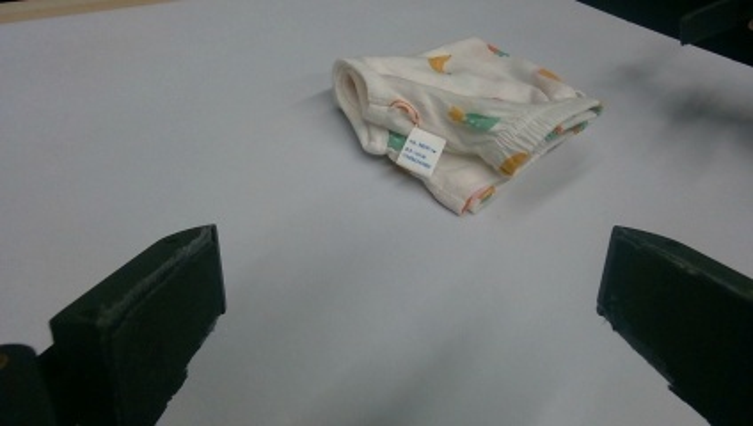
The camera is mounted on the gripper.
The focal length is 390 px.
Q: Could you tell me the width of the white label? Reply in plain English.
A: The span of the white label from edge to edge is 20 mm.
